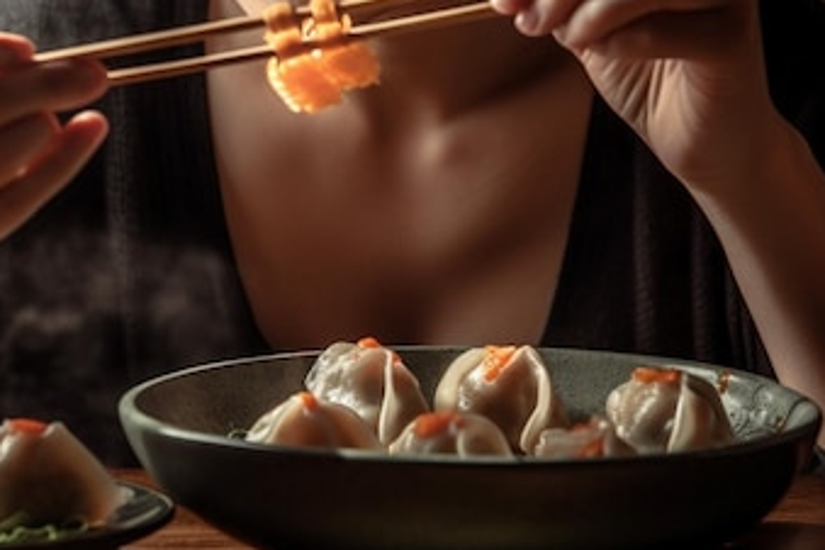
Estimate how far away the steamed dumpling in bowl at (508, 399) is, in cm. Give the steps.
Opposite edges: (433, 405), (563, 405)
Actual size ~ 4.7 cm
Apparent size = 563 - 433 = 130 px
Focal length ~ 3190 px
Distance from the camera = focal length * actual size / apparent size = 3190 * 4.7 / 130 = 115.3 cm
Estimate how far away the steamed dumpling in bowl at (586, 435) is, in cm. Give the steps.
Opposite edges: (529, 454), (627, 444)
Actual size ~ 3.3 cm
Apparent size = sqrt((627 - 529)**2 + (454 - 444)**2) = 99 px
Distance from the camera = focal length * actual size / apparent size = 3190 * 3.3 / 99 = 106.3 cm
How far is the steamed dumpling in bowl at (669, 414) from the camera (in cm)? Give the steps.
Opposite edges: (605, 415), (728, 415)
Actual size ~ 4.3 cm
Apparent size = 728 - 605 = 123 px
Distance from the camera = focal length * actual size / apparent size = 3190 * 4.3 / 123 = 111.5 cm
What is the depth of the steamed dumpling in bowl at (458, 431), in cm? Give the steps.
Opposite edges: (387, 448), (512, 453)
Actual size ~ 4.2 cm
Apparent size = sqrt((512 - 387)**2 + (453 - 448)**2) = 125 px
Distance from the camera = focal length * actual size / apparent size = 3190 * 4.2 / 125 = 107.2 cm
